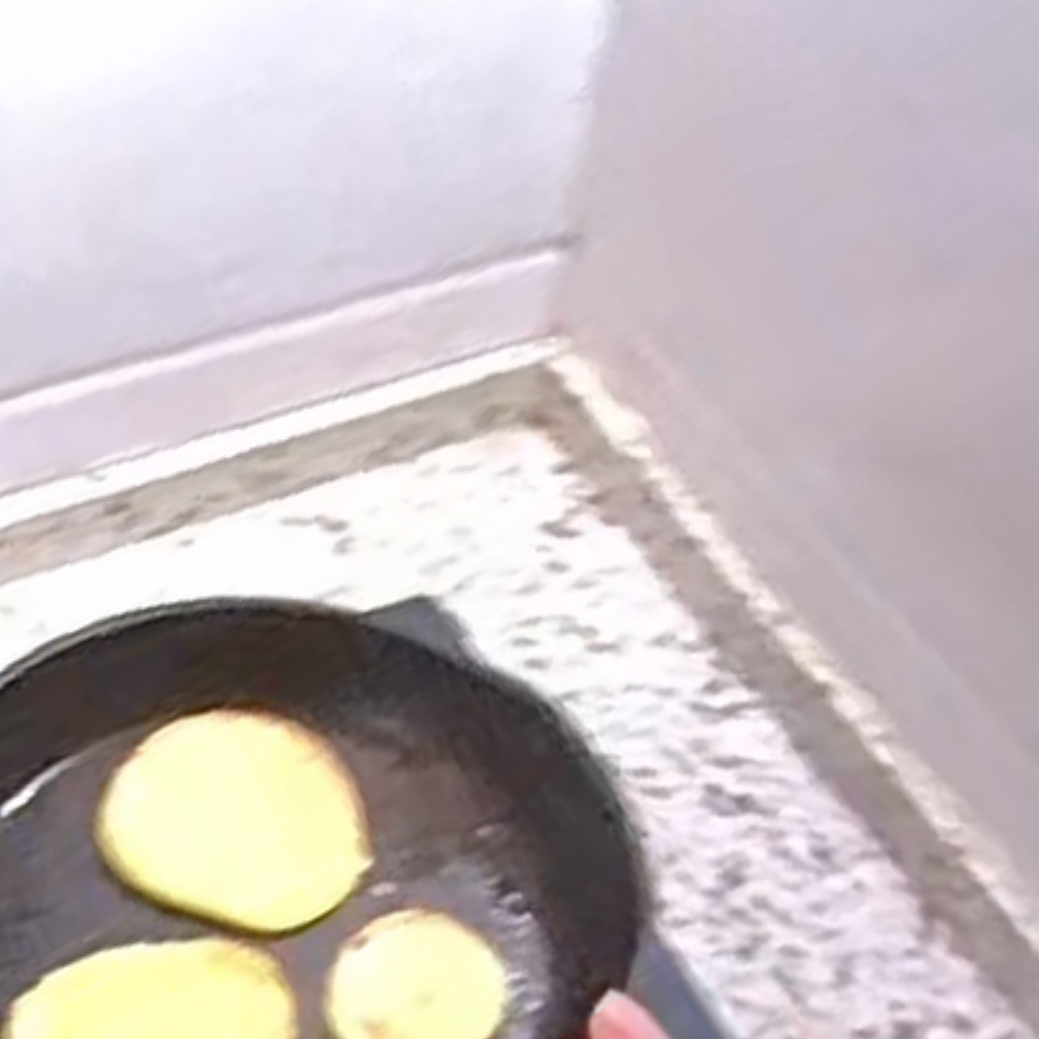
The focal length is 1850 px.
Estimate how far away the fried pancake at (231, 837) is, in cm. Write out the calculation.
Endpoints: (95, 822), (368, 822)
Real size: about 9.7 cm
Apparent size = 368 - 95 = 273 px
Distance from the camera = focal length * real size / apparent size = 1850 * 9.7 / 273 = 65.7 cm
